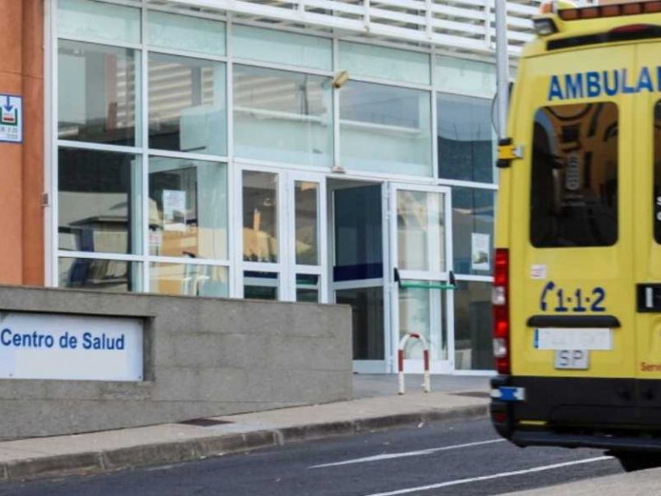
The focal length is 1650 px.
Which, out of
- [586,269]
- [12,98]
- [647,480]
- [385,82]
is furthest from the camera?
[385,82]

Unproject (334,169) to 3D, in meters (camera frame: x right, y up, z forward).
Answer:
(0.06, 1.11, 23.33)

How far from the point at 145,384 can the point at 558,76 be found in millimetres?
8773

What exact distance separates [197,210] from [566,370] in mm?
13043

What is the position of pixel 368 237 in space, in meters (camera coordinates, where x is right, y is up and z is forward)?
(0.55, 0.15, 24.14)

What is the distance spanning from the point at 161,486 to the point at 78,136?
8.95 metres

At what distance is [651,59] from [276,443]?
323 inches

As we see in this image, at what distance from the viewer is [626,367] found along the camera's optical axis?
9.29 m

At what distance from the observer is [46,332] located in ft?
54.2

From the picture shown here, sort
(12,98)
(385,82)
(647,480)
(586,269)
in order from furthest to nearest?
(385,82) → (12,98) → (586,269) → (647,480)

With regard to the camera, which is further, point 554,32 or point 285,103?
point 285,103

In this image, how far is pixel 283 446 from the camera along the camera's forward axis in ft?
53.6

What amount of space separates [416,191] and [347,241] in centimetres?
127

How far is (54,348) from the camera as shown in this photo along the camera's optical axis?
1659 centimetres

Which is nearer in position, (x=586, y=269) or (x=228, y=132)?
(x=586, y=269)

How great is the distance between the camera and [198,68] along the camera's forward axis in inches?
875

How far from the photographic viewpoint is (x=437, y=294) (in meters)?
24.4

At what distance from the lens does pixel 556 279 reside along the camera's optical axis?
950 cm

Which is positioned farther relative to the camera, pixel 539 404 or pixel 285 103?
pixel 285 103

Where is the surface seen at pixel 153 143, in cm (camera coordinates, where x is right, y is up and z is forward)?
(-231, 136, 2163)

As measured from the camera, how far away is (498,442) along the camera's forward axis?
14.5 m

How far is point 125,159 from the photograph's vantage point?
21258 mm

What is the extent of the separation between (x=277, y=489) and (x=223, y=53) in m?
11.3
